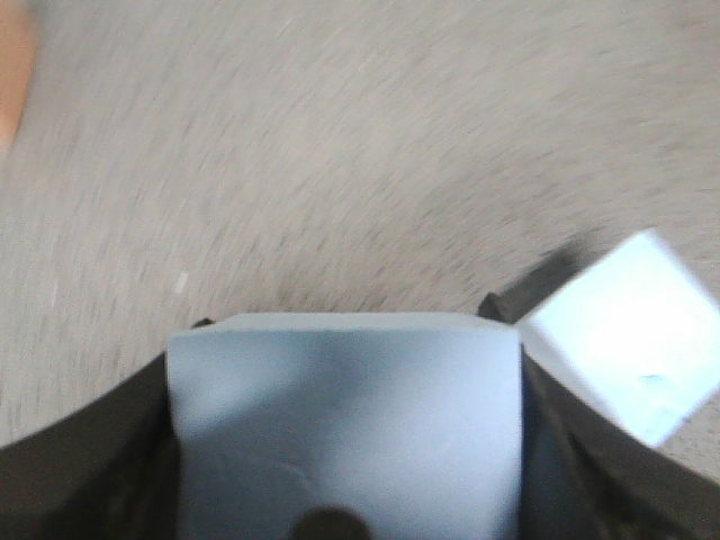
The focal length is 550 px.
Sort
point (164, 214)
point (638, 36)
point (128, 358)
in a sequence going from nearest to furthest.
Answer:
point (128, 358), point (164, 214), point (638, 36)

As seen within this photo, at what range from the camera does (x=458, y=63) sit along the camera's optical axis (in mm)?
320

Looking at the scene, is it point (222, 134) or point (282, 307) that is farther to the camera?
point (222, 134)

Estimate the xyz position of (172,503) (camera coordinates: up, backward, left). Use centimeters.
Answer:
(-4.0, -8.5, 2.9)

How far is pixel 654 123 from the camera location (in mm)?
311

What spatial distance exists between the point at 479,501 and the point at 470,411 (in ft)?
0.046

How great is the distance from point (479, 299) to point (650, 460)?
0.661ft

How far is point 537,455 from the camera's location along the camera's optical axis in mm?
87

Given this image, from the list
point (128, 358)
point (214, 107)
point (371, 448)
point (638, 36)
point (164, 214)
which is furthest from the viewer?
point (638, 36)

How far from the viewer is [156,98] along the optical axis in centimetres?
30.4

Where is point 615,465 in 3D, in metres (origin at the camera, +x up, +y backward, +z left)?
(-0.028, -0.072, -0.033)

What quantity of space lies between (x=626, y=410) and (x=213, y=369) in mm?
166

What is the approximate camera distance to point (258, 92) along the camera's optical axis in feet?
1.009

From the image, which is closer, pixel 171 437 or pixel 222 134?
pixel 171 437

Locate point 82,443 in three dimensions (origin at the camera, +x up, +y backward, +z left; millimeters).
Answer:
(-26, -72, 36)

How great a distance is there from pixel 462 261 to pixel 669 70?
0.175 metres

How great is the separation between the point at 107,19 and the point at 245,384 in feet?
1.003

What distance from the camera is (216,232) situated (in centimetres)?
27.9

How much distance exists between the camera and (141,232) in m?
0.277

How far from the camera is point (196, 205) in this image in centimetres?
28.4

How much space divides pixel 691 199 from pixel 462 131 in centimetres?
12.6

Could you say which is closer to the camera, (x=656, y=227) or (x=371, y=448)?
(x=371, y=448)

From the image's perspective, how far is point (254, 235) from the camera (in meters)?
0.279
